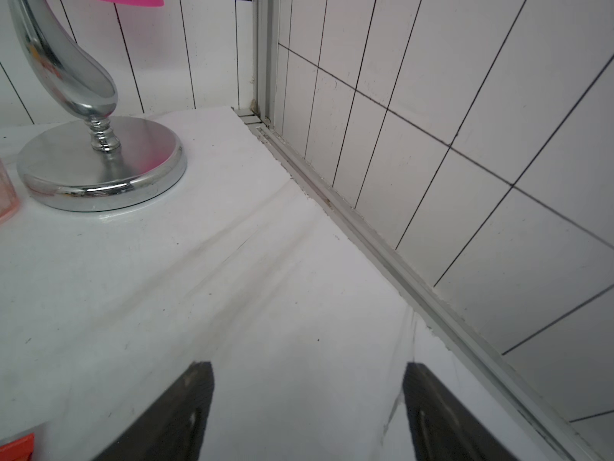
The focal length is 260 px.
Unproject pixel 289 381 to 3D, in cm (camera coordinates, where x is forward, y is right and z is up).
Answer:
(17.2, -1.1, -9.3)

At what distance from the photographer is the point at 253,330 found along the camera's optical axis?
0.193m

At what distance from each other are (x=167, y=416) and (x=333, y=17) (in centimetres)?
38.4

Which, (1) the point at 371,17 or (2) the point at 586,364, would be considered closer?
(2) the point at 586,364

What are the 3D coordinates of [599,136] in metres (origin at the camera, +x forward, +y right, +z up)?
(0.160, 0.185, 0.055)

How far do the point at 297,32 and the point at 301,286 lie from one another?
34.7cm

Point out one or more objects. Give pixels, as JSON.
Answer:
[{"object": "chrome glass rack", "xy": [100, 167]}]

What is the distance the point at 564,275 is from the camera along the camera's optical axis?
19.3 centimetres

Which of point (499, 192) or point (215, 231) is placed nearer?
point (499, 192)

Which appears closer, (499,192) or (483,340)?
(499,192)

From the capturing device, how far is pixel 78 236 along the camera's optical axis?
8.97 inches

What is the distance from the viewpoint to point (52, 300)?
7.37 inches

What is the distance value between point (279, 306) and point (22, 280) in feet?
0.628

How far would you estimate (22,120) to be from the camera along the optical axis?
1.050ft

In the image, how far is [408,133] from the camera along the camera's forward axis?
27.5 cm

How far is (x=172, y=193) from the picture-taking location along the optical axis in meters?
0.285

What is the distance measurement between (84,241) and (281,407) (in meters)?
0.210

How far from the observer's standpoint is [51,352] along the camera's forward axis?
165 mm
